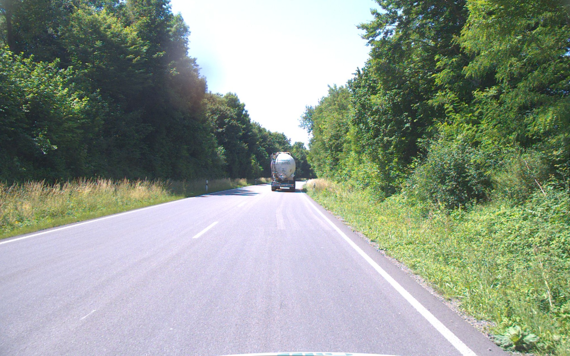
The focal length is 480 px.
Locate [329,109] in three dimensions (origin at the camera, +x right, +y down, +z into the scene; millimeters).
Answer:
(5612, -8792, 67652)

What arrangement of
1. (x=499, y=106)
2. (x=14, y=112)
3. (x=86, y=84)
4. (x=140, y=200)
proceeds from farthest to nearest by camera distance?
(x=86, y=84)
(x=140, y=200)
(x=14, y=112)
(x=499, y=106)

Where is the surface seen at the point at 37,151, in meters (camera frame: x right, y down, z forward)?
(-11.18, -1.02, 21.26)

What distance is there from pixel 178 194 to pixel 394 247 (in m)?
25.4

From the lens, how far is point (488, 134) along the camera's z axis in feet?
54.8

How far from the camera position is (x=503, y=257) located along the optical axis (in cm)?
967

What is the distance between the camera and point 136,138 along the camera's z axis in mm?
36726

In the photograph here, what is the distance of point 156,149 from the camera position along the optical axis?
40.4 m

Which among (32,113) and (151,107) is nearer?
(32,113)

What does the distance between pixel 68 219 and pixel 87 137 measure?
47.4ft

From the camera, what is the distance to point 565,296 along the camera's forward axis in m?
6.25

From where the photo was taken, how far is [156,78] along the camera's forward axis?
124ft

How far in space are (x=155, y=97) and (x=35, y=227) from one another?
91.0 feet

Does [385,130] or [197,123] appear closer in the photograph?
[385,130]

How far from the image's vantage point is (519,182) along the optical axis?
13628 millimetres

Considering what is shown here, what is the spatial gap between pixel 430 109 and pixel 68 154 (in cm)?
1883

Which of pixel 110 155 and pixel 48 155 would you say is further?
pixel 110 155

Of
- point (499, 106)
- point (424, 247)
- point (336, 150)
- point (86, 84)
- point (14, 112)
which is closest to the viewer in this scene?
point (424, 247)

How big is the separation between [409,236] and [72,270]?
825cm

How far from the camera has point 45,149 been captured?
70.7 ft

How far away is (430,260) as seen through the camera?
9.37 meters

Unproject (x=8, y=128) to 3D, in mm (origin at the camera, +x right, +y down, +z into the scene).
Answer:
(-12043, -1896, 20529)

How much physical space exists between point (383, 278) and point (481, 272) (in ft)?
5.26
